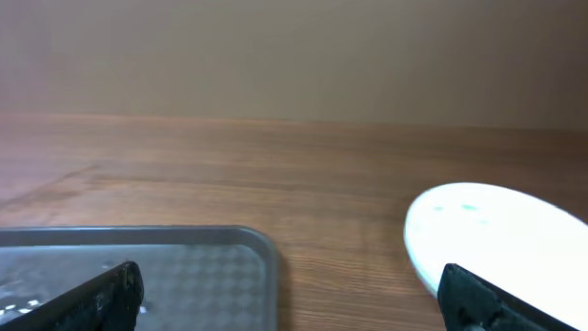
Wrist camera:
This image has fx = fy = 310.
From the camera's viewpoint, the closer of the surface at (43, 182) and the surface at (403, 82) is the surface at (43, 182).
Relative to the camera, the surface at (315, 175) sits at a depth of 17.6 inches.
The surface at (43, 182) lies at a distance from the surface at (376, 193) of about 18.0 inches.
